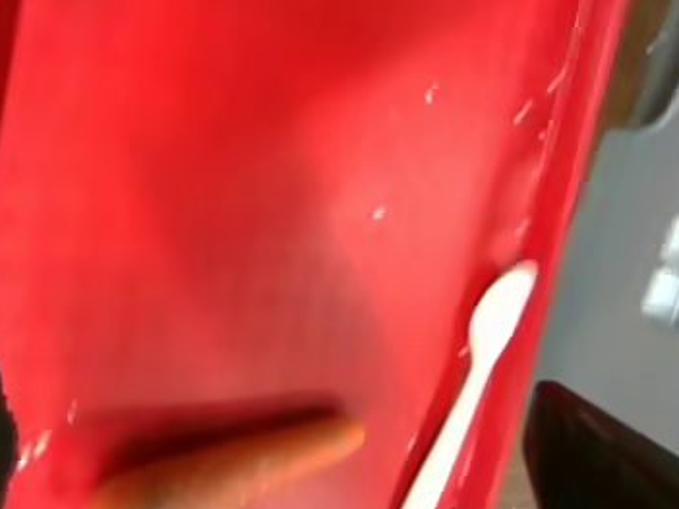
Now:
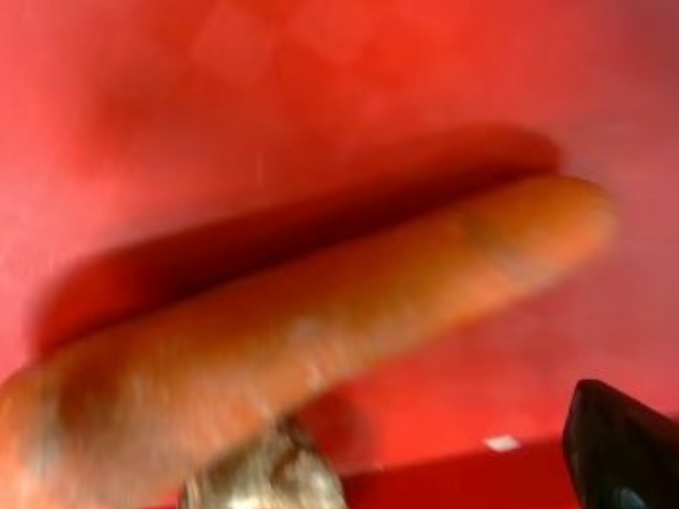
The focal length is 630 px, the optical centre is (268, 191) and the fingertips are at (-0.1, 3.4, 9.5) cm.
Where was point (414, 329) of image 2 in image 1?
[279, 481]
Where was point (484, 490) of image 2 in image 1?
out of view
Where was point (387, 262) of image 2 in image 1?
[271, 447]
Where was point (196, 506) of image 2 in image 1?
out of view
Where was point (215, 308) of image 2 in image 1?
[201, 464]
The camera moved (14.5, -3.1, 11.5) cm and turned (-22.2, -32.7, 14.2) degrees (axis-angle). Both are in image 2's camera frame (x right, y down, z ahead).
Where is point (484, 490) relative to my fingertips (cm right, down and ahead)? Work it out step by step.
Same point in image 1: out of view, so can't triangulate
Estimated depth: about 16.0 cm
Right of the camera = (x - centre x) * depth / focal length = (484 - 268) * 16.0 / 630 = 5.5 cm
Down from the camera = (y - centre y) * depth / focal length = (490 - 191) * 16.0 / 630 = 7.6 cm
Offset = (right, down, depth) - fingertips = (5.5, 7.6, 16.0) - (-0.1, 3.4, 9.5) = (5.6, 4.2, 6.5) cm
Between the fingers? no
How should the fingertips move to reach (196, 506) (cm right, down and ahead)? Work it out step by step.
Same point in image 1: out of view, so can't triangulate
Estimated depth: about 12.7 cm
Right of the camera = (x - centre x) * depth / focal length = (196 - 268) * 12.7 / 630 = -1.5 cm
Down from the camera = (y - centre y) * depth / focal length = (506 - 191) * 12.7 / 630 = 6.3 cm
Offset = (right, down, depth) - fingertips = (-1.5, 6.3, 12.7) - (-0.1, 3.4, 9.5) = (-1.4, 2.9, 3.2) cm
Between the fingers? no
